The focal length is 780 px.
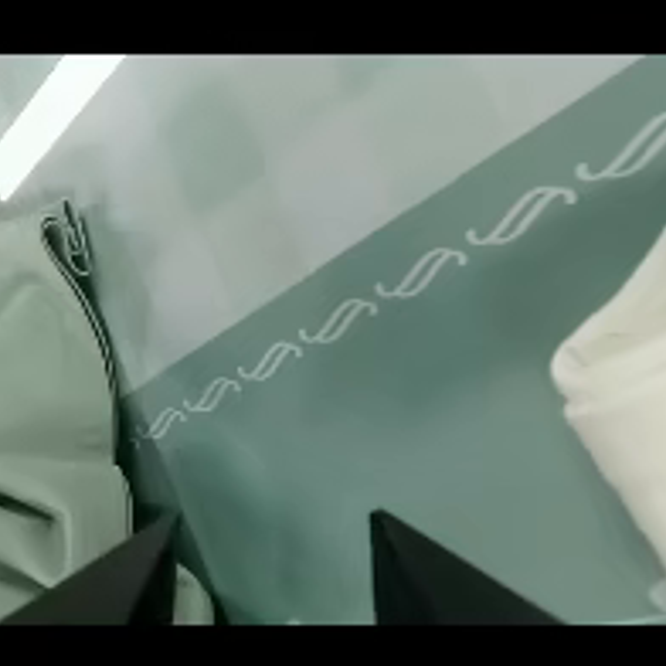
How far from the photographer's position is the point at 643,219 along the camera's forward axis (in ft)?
0.682

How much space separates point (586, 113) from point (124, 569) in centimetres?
16.2

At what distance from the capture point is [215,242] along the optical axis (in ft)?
0.967

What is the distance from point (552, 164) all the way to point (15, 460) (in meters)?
0.255

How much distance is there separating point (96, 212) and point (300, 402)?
0.126 metres

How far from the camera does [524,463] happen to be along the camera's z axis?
0.237 meters

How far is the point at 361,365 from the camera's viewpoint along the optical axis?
0.872 feet

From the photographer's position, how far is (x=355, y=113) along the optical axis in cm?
25.3

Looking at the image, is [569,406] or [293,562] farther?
[293,562]

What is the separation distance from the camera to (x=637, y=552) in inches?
8.72

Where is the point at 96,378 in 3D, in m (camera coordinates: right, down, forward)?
(-0.107, 0.021, 0.346)

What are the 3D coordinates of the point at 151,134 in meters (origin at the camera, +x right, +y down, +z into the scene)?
(-0.071, -0.078, 0.304)

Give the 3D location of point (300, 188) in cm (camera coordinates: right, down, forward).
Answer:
(-1.1, -4.9, 26.9)

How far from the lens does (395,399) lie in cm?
26.0

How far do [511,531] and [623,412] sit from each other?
0.248 ft

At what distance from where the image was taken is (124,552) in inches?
6.25

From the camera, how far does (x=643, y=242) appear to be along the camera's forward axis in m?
0.208

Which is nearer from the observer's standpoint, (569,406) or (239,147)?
(569,406)

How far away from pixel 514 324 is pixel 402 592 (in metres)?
0.097
